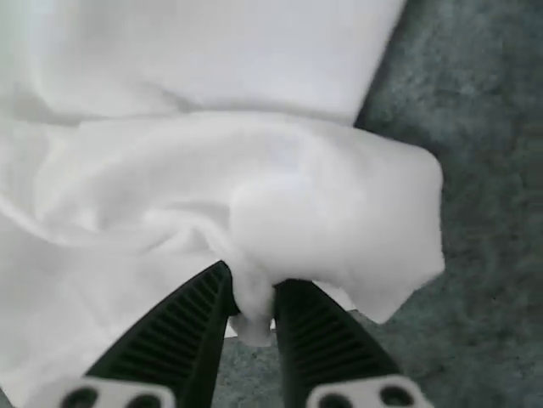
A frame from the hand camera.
For my depth test, please say which of the surface at [114, 308] and the white shirt @ [255, 213] is the farther object.
1: the surface at [114, 308]
2: the white shirt @ [255, 213]
1
Quick check: how far is the surface at [221, 187] from the surface at [114, 308]?
1: 2 cm
2: 1 cm
3: 3 cm
4: 7 cm
4
Could you estimate how far the surface at [26, 212] is from the camera?
1: 22 cm
2: 38 cm
3: 13 cm
3
How far does the camera sit from the surface at [165, 66]?
1: 46 cm
2: 22 cm
3: 5 cm
4: 11 cm
4
How far off is the surface at [138, 94] from whoever took this picture?
1: 21 cm
2: 11 cm
2
The surface at [221, 187] is how far from the camera?
1: 27 cm
2: 12 cm
2
